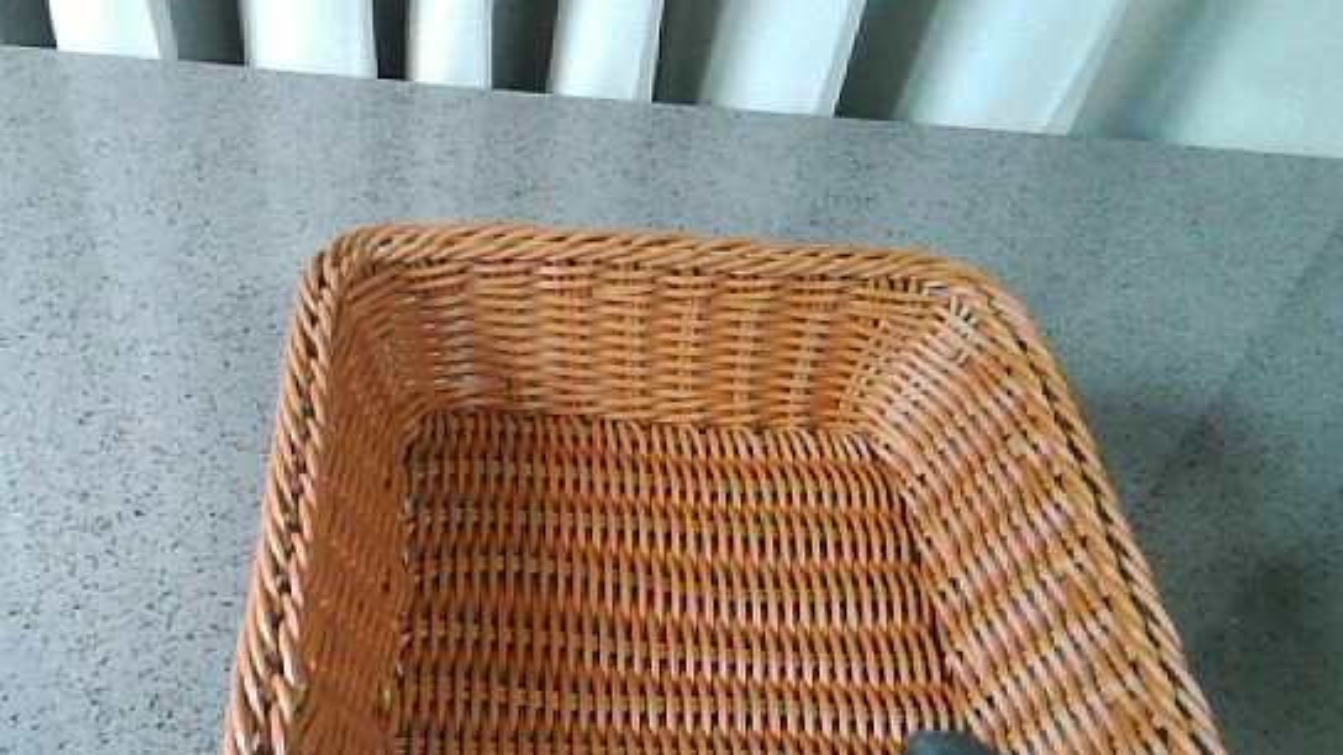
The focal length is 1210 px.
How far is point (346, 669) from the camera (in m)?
0.321
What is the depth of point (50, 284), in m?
0.470
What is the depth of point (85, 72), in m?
0.567
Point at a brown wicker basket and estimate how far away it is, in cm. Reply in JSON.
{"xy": [648, 524], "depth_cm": 40.3}
